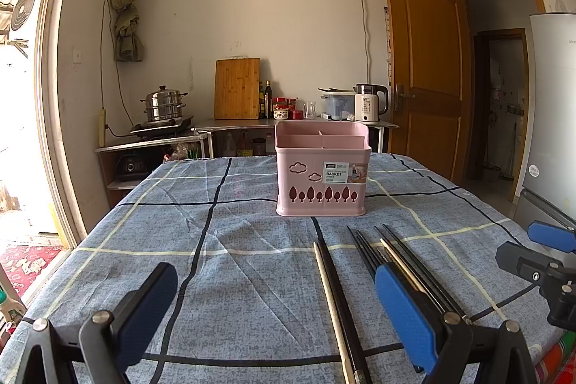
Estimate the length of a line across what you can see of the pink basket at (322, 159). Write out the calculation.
Real size ≈ 13.8 cm
Opposite edges: (277, 168), (367, 168)
Apparent size = 367 - 277 = 90 px
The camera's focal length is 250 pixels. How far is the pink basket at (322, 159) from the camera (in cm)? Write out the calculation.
Distance = focal length * real size / apparent size = 250 * 13.8 / 90 = 38.3 cm
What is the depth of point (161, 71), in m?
1.528
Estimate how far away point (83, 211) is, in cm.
111.8
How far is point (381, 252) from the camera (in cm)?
29.5
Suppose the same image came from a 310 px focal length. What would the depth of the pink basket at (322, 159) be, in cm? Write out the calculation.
Distance = focal length * real size / apparent size = 310 * 13.8 / 90 = 47.5 cm
